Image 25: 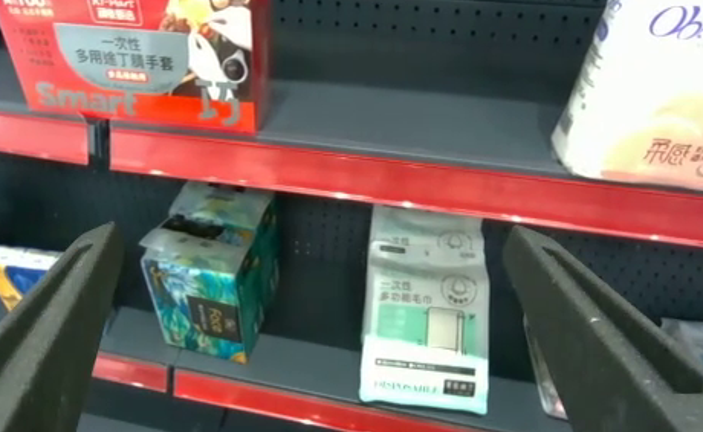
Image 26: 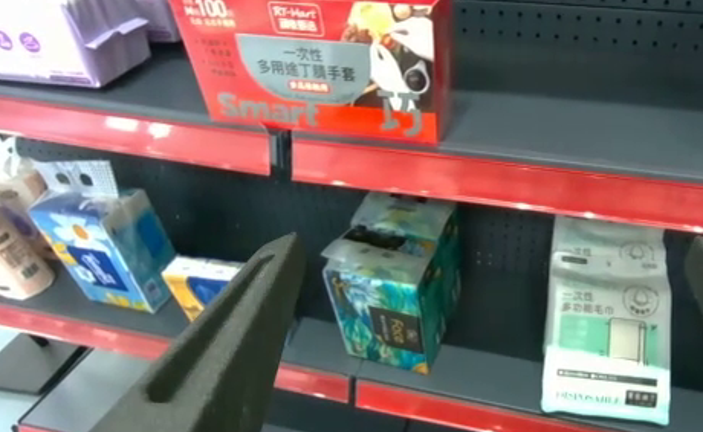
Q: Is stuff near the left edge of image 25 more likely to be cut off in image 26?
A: no
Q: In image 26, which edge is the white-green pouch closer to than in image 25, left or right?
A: right
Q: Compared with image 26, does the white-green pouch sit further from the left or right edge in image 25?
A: right
